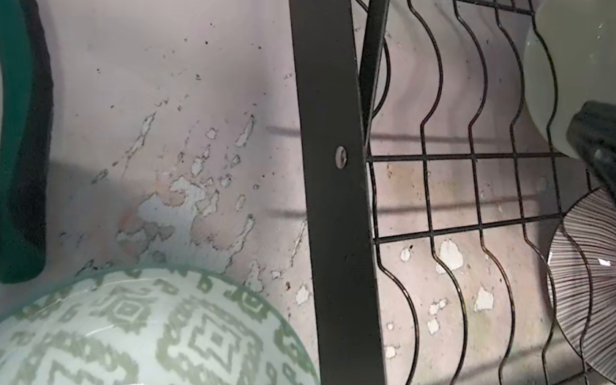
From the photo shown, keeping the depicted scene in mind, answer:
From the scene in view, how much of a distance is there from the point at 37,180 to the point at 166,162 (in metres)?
0.048

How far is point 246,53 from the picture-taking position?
9.59 inches

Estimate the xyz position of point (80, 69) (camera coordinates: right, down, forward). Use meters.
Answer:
(-0.089, -0.046, 0.213)

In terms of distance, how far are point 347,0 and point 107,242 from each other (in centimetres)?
12.8

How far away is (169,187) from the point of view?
0.726 ft

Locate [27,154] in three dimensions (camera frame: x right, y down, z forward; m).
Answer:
(-0.094, -0.013, 0.186)

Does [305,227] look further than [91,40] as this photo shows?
Yes

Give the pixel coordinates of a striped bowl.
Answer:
[595,297]

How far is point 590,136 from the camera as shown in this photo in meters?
0.177

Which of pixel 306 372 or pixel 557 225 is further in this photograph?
pixel 557 225

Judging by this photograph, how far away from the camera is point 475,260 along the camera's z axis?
0.942ft

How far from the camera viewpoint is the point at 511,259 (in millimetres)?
300

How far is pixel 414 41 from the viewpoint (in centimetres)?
28.8

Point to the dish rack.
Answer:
(314, 8)

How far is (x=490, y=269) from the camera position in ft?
0.955

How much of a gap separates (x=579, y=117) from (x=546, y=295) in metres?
0.167

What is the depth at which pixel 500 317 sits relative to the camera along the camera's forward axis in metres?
0.291

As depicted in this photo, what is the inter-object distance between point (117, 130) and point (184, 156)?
0.028 meters
